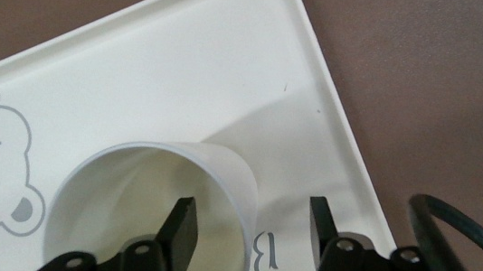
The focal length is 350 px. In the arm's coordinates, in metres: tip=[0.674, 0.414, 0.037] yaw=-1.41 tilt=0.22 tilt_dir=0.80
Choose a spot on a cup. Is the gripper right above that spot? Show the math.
Cup: pixel (118, 192)
Spot straight below the gripper: (251, 212)
Gap right in the picture ~ -0.062 m
Gap up in the picture ~ 0.009 m
Picture right, in the arm's axes = (cos(yaw), sin(yaw)) = (cos(-1.41), sin(-1.41)) = (0.160, -0.987)
Picture up, in the arm's axes = (-sin(yaw), cos(yaw)) = (0.987, 0.160)
Move = gap right * picture right + gap up * picture up = -0.062 * (0.160, -0.987) + 0.009 * (0.987, 0.160) = (-0.001, 0.063) m
Target = tip + move = (0.674, 0.414) + (-0.001, 0.063) = (0.673, 0.477) m
Distance to move = sqrt((-0.001)**2 + 0.063**2) = 0.063 m
Lined up (within 0.02 m)? 0.063 >= 0.02, so no
